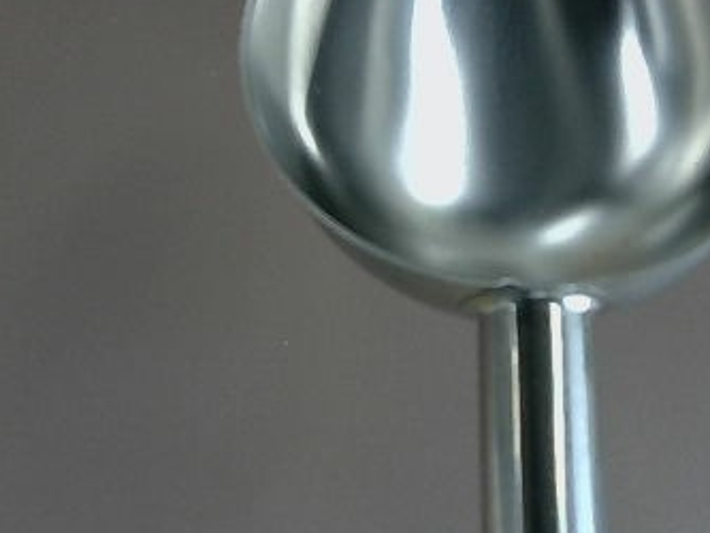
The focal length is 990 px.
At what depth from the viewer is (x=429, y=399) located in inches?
14.50

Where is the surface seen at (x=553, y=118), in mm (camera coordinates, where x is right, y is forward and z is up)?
(30, 144, 22)

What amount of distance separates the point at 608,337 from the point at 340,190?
0.834ft

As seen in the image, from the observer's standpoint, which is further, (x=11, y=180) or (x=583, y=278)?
(x=11, y=180)

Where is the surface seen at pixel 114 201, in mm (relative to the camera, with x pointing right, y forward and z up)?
(-90, 380, 25)

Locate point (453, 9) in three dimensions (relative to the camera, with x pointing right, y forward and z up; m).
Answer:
(0.014, 0.139, 0.037)

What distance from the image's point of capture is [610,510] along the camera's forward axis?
361 mm

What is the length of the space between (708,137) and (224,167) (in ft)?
0.841

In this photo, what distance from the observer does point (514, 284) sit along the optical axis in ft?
0.362

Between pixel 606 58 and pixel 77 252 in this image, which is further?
pixel 77 252

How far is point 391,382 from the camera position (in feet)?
1.212

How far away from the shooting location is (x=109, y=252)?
378 millimetres

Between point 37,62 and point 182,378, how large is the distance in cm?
13.3

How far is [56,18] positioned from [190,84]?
58mm

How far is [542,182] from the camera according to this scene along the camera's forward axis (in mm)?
146

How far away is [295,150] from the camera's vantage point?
0.143m

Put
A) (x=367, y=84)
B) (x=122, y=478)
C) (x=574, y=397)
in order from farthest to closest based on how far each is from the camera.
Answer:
(x=122, y=478), (x=367, y=84), (x=574, y=397)

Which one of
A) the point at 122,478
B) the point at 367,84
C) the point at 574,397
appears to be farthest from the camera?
the point at 122,478

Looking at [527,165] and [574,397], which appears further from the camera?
[527,165]

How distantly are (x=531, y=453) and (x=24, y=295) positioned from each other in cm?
30.8

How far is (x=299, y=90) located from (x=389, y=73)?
0.50 inches

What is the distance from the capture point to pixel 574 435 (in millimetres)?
102

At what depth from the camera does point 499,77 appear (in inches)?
5.52
